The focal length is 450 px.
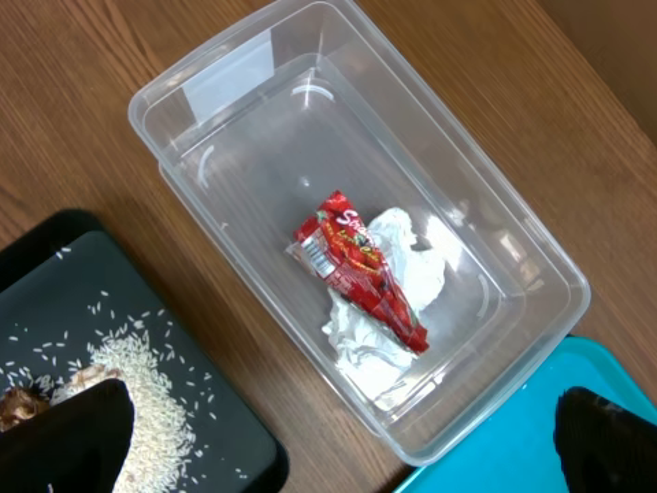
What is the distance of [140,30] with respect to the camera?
42.2cm

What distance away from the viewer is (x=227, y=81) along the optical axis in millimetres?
354

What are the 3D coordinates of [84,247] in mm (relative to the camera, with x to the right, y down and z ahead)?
(-205, 1, 380)

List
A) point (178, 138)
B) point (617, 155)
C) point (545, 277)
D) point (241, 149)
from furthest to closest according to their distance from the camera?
point (617, 155)
point (241, 149)
point (178, 138)
point (545, 277)

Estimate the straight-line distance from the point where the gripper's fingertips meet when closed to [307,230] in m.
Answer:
0.261

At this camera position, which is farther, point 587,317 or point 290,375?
point 587,317

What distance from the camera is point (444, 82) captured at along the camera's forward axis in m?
0.449

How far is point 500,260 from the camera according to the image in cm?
40.1

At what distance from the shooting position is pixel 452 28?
0.461m

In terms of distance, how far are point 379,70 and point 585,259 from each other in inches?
10.90

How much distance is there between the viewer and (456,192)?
389mm

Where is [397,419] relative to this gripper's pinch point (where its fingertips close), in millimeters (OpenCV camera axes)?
(58, 118, 291)

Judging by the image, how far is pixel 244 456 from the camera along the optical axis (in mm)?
368

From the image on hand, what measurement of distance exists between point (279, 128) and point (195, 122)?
0.259 ft

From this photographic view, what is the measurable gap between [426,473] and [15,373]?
13.63 inches

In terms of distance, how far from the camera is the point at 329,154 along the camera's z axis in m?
0.418

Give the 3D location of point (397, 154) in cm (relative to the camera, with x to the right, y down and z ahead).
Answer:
(6.6, -8.8, 42.0)

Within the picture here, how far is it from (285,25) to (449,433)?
1.045 feet

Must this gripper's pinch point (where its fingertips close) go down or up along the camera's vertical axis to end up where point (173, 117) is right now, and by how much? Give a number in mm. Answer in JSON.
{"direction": "up", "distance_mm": 132}

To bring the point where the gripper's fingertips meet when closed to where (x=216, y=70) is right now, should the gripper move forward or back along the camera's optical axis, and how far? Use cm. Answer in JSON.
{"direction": "forward", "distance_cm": 23.5}

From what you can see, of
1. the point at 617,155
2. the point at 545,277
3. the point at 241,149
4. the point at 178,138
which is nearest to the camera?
the point at 545,277

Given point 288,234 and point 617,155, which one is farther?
point 617,155

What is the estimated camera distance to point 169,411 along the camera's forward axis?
0.365m

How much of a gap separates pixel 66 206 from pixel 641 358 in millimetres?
553

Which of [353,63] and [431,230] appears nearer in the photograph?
[353,63]

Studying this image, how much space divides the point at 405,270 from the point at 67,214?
0.278 meters

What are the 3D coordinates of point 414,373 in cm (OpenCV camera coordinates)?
(7.7, 11.3, 39.3)
